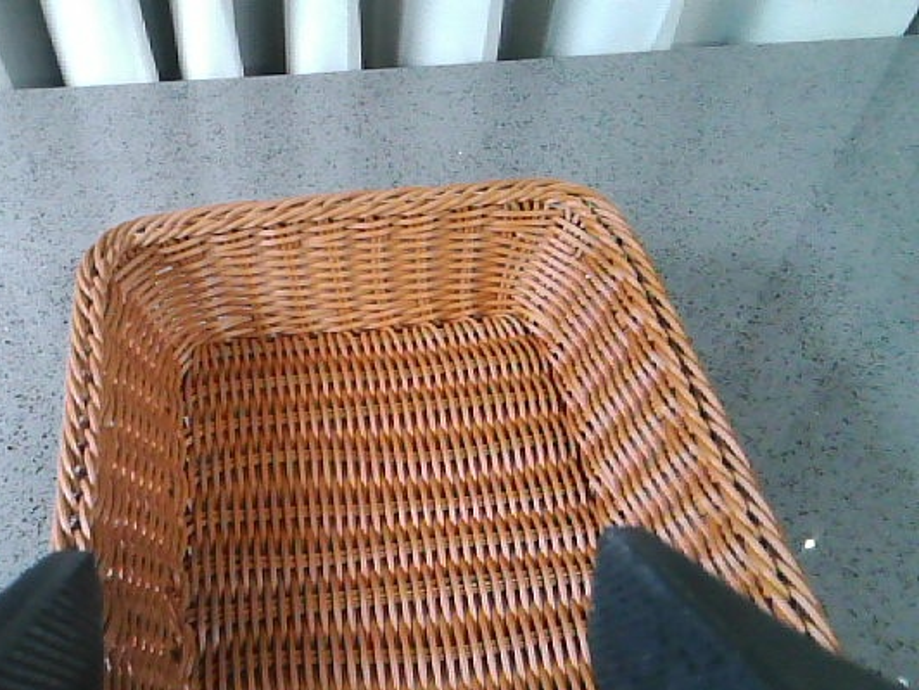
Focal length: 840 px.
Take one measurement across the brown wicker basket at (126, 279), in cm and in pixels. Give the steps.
Real span ~ 24.5 cm
Edges: (57, 504), (766, 504)
Apparent span = 766 - 57 = 709 px
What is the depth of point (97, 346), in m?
0.336
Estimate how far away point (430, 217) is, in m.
0.391
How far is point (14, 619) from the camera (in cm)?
8.7
